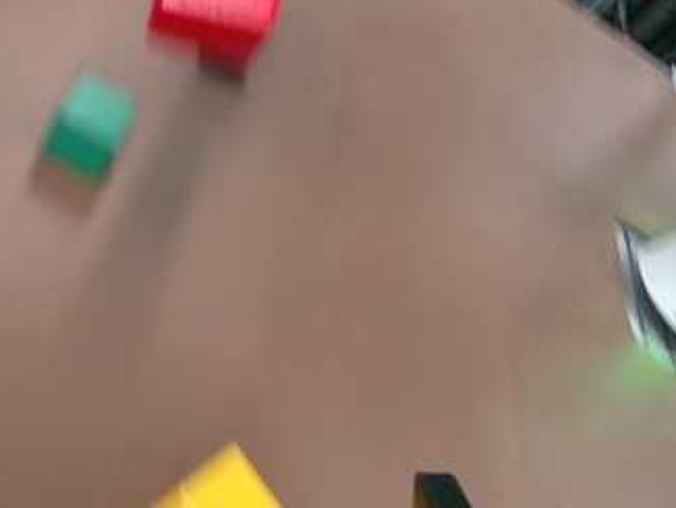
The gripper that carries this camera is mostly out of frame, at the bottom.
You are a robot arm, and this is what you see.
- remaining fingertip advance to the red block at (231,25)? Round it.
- roughly 36 centimeters
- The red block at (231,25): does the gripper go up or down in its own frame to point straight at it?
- up
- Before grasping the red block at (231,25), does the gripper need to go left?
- nope
